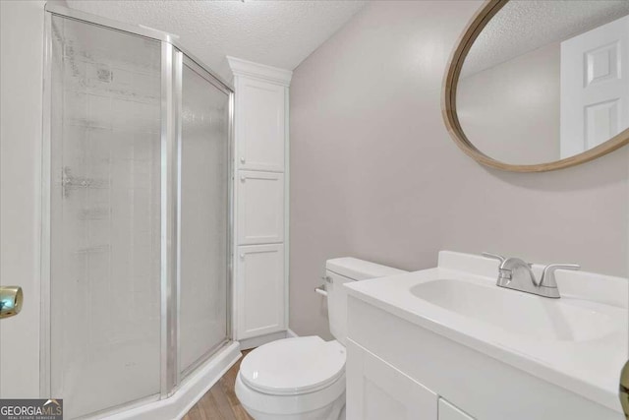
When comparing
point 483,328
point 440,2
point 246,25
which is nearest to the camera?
point 483,328

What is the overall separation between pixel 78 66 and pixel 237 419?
191 centimetres

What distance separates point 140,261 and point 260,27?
4.90ft

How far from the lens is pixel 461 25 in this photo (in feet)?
3.18

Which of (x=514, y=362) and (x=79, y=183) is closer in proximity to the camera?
(x=514, y=362)

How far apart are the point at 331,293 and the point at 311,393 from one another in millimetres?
448

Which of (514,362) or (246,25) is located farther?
(246,25)

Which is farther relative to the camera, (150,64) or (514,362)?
(150,64)

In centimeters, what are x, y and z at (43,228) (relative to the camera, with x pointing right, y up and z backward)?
(-116, -8, -117)

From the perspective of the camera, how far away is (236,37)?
1703 mm

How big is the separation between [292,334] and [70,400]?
4.12ft

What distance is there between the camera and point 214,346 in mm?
1824

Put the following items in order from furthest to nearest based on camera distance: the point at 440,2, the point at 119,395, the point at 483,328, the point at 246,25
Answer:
the point at 246,25, the point at 119,395, the point at 440,2, the point at 483,328

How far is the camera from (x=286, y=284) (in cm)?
215

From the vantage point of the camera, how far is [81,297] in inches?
54.1

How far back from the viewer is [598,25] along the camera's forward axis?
0.68 m

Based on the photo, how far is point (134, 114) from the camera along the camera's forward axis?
1481 mm

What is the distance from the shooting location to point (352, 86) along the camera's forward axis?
4.94ft

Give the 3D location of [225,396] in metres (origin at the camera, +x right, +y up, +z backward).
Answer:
(-0.50, -1.04, -1.53)

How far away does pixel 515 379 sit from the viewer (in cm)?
43

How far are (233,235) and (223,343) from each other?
75 centimetres

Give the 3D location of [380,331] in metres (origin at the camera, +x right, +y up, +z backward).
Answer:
(0.17, -0.30, -0.68)

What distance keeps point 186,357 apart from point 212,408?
31cm
